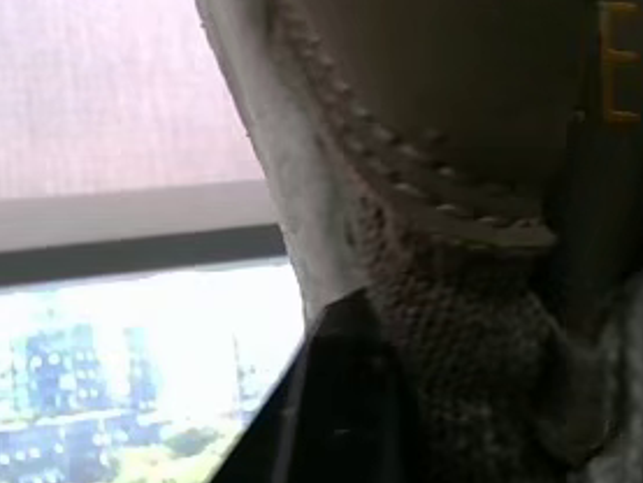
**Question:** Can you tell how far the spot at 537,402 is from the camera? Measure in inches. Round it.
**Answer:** approx. 3 inches

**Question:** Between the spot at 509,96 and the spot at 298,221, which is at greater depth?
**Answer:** the spot at 298,221

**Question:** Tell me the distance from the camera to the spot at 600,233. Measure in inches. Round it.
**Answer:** approx. 3 inches

